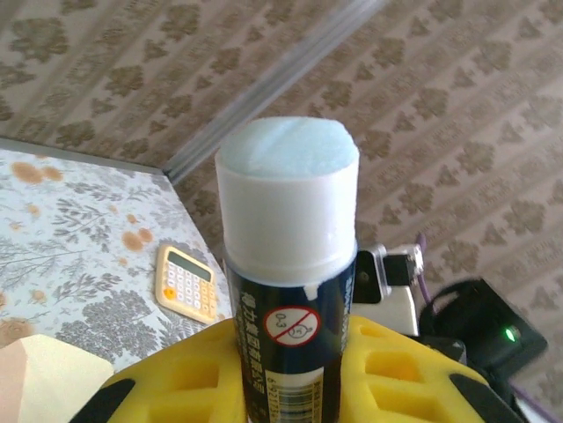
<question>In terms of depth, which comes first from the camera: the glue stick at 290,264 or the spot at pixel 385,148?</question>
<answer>the glue stick at 290,264</answer>
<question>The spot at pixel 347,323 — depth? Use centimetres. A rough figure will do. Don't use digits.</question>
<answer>seven centimetres</answer>
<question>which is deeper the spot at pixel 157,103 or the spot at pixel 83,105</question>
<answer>the spot at pixel 157,103</answer>
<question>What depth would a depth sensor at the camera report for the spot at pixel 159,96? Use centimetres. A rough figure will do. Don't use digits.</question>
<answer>sixty-five centimetres</answer>
